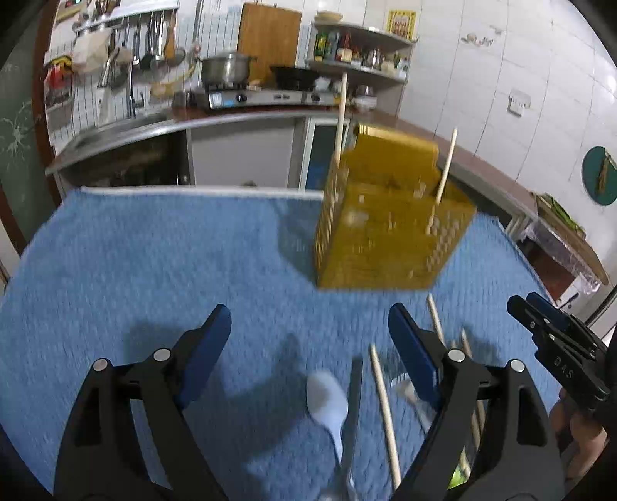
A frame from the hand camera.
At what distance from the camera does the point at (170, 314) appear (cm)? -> ~20.6 cm.
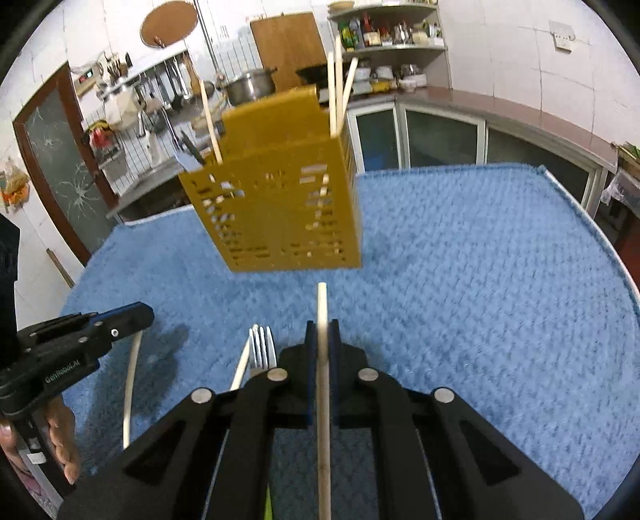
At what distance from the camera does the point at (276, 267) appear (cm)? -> ~25.8 cm.
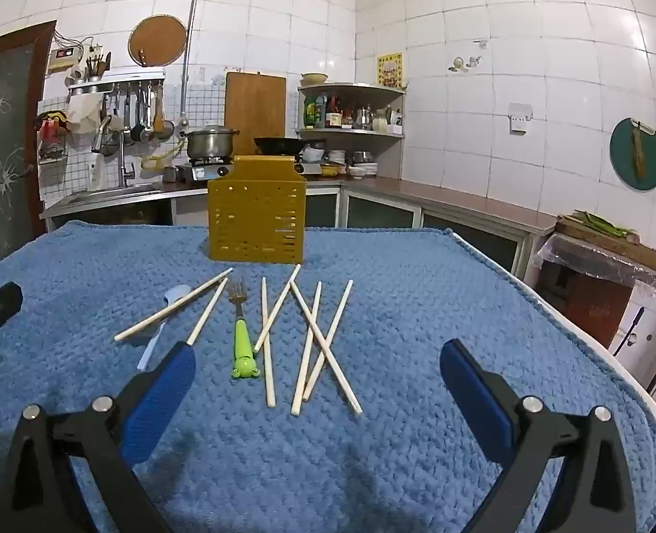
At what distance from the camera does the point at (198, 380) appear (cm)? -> ~22.0 cm.
